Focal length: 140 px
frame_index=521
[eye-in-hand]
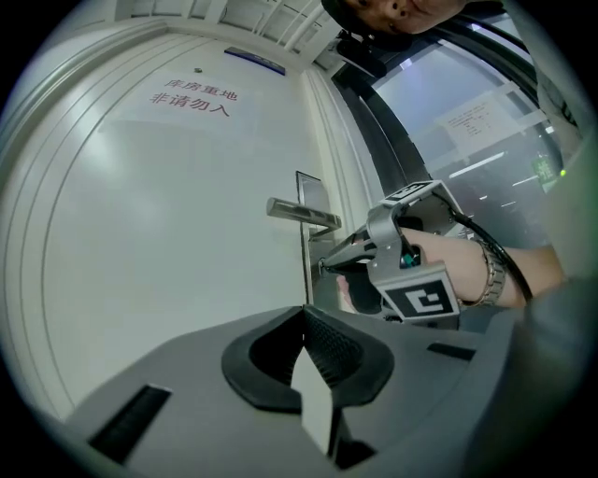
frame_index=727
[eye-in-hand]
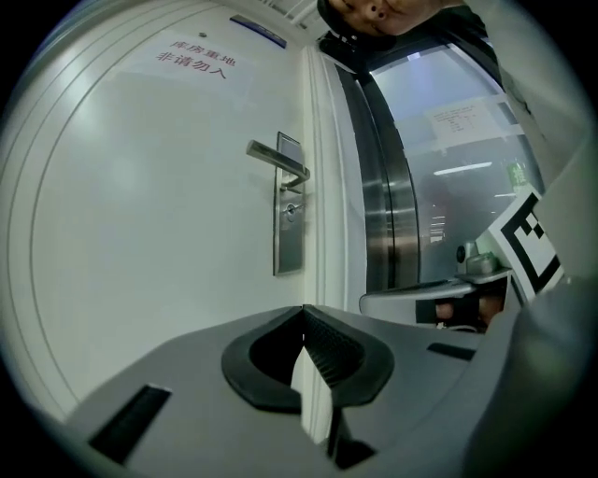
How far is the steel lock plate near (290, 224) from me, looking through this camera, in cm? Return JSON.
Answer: {"estimate_cm": 29.1}
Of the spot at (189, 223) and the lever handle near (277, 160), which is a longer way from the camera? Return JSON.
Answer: {"estimate": "lever handle near (277, 160)"}
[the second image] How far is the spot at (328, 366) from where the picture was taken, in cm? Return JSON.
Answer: {"estimate_cm": 7.3}
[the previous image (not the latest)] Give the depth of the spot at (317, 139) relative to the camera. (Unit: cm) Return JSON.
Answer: {"estimate_cm": 36.6}
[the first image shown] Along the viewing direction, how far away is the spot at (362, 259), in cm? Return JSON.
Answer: {"estimate_cm": 16.9}
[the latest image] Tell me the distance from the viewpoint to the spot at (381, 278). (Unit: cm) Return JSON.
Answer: {"estimate_cm": 45.7}
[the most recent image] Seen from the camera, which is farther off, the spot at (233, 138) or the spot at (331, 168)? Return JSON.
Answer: {"estimate": "spot at (331, 168)"}
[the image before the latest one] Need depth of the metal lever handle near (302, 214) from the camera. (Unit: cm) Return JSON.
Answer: {"estimate_cm": 18.1}
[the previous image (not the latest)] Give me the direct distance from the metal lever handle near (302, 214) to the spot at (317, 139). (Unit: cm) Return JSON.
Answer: {"estimate_cm": 32.3}
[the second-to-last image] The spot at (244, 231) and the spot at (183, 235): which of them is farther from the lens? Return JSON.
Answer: {"estimate": "spot at (244, 231)"}
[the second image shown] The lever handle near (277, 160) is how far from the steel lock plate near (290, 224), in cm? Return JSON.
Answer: {"estimate_cm": 12.8}
